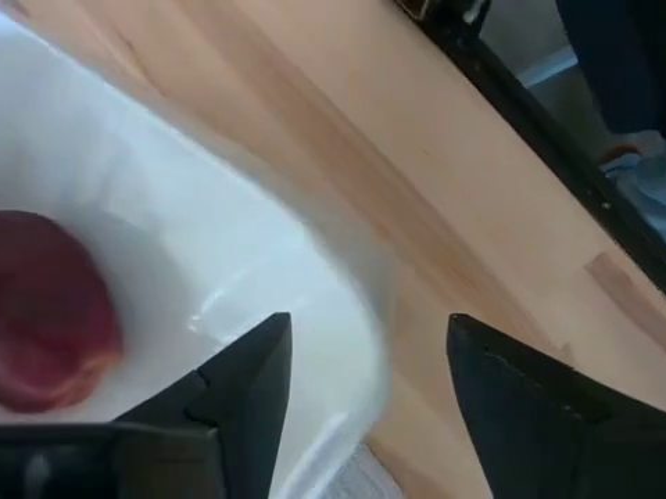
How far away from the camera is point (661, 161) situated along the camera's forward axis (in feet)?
1.959

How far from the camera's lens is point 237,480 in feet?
0.215

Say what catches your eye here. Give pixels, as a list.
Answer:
- white tray [228, 264]
- small dark-red fruit [10, 308]

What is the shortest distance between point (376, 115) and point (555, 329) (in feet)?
0.521

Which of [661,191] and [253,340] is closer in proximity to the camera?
[253,340]

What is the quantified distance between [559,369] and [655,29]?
2.204 feet

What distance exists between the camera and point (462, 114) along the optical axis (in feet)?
0.848

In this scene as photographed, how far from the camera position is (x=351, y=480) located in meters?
0.258

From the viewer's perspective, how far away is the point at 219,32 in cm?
26.7

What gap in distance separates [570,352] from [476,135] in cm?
13.5

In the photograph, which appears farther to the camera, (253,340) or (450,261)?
(450,261)

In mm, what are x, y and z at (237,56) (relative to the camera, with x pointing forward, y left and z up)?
(266, 56, 114)

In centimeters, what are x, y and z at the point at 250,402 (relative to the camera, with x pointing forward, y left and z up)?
(7.0, 1.3, -2.4)

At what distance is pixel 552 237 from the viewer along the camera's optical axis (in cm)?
25.5

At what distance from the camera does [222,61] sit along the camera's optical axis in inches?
10.49

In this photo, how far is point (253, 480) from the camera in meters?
0.074

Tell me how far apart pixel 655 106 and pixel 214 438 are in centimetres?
71.5
